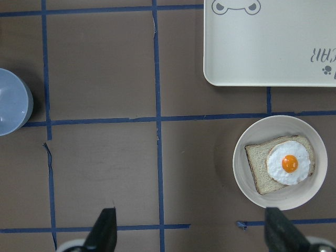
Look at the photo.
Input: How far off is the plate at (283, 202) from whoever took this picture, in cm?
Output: 51.4 cm
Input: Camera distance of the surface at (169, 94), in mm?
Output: 526 mm
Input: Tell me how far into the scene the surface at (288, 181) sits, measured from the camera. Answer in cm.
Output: 50.1 cm
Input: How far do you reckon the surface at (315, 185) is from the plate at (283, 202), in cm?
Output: 7.4 cm
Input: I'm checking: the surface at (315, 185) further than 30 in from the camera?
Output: no
